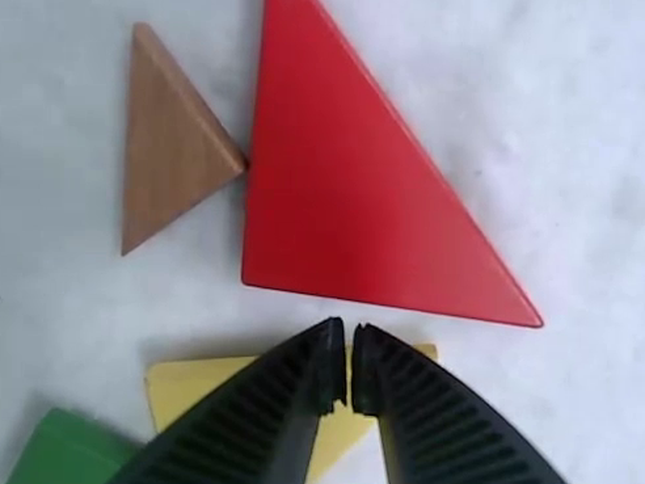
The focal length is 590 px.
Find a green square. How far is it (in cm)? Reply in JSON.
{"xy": [50, 463], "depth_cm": 14.0}
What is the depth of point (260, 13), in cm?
11.5
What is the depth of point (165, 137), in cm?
11.5
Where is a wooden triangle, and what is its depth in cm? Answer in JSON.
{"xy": [168, 148], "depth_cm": 11.6}
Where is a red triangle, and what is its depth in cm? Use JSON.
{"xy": [346, 200], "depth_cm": 11.9}
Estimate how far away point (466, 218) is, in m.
0.120
